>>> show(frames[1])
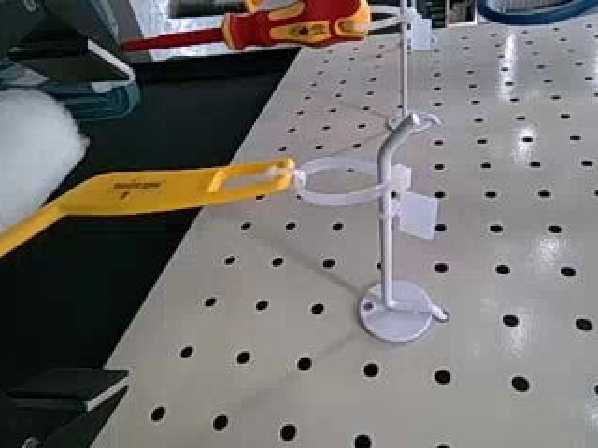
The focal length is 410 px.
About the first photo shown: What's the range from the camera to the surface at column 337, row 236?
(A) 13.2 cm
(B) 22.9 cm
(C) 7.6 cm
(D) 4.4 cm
(B)
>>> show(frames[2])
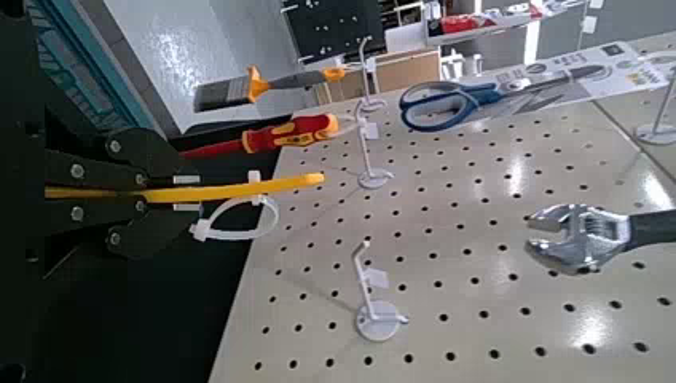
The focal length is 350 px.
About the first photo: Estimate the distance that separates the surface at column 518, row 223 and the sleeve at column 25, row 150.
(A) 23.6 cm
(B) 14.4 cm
(A)
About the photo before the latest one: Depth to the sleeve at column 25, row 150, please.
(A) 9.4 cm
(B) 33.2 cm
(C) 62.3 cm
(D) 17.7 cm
(D)
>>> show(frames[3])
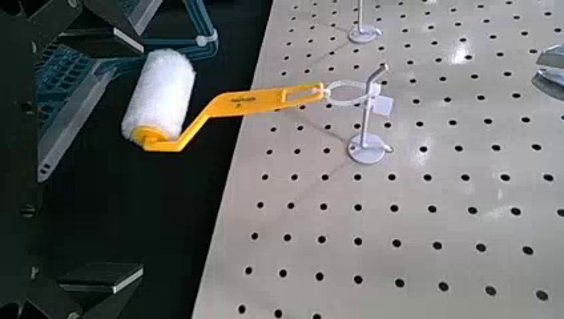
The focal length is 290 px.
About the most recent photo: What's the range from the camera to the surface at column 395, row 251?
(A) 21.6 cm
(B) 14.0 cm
(A)
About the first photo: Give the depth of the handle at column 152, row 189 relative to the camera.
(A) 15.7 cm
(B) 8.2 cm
(A)
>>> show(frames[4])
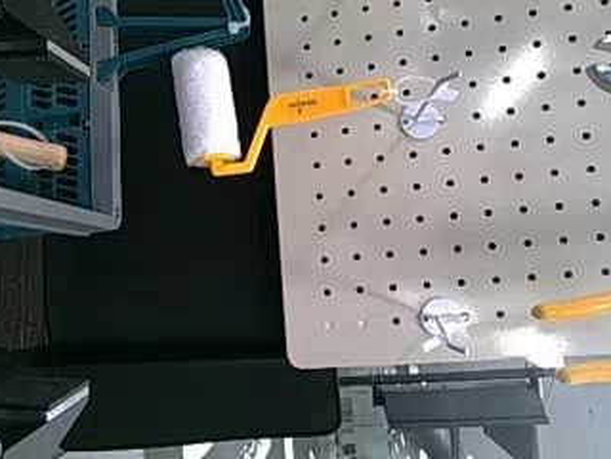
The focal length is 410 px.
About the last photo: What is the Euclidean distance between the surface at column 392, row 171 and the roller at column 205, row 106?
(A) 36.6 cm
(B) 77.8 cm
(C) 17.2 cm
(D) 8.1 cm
(C)
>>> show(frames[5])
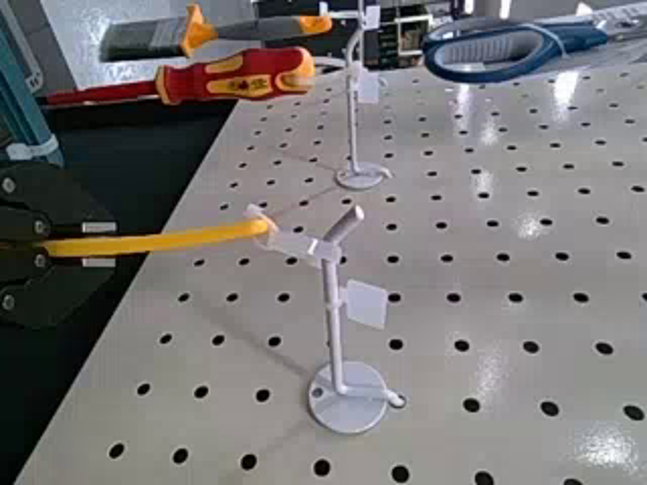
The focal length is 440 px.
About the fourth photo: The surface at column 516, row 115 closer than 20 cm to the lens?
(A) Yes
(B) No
(B)
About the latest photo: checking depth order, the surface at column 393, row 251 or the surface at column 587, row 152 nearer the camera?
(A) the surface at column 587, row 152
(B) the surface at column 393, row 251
(B)
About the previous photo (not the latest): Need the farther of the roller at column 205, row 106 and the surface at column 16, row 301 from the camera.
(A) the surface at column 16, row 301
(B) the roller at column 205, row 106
(A)
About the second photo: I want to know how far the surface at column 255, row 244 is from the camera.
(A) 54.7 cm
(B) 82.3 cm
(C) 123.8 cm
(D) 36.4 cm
(D)
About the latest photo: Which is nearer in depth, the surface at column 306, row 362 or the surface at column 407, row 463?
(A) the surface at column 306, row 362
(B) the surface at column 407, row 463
(B)
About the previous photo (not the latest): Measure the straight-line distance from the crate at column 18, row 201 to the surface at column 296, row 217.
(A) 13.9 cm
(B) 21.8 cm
(B)
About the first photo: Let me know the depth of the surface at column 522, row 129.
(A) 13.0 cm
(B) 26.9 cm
(B)
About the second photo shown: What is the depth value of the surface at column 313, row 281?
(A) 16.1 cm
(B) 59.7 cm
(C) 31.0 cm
(C)
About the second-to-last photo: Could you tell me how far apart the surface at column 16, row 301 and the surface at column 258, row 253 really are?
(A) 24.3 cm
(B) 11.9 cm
(A)
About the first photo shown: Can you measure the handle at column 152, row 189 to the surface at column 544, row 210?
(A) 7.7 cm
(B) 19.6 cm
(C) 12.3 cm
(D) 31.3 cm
(B)
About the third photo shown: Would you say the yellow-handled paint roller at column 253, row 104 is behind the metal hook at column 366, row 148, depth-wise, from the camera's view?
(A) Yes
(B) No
(B)
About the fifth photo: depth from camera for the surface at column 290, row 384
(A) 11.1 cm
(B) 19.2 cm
(B)
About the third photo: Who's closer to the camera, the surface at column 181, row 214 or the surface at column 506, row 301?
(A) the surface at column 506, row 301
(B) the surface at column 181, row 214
(A)
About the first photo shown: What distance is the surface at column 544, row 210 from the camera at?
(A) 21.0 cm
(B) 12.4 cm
(A)
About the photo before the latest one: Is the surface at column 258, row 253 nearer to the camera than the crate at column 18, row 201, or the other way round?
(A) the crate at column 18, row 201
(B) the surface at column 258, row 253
(A)
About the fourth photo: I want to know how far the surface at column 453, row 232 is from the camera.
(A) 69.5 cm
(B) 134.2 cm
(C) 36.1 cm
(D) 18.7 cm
(C)
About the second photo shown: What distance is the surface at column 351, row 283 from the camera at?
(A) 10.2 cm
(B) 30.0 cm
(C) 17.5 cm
(B)
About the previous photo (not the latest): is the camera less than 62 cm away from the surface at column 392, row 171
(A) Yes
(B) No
(A)
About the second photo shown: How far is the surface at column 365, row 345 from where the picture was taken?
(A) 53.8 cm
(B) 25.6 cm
(B)
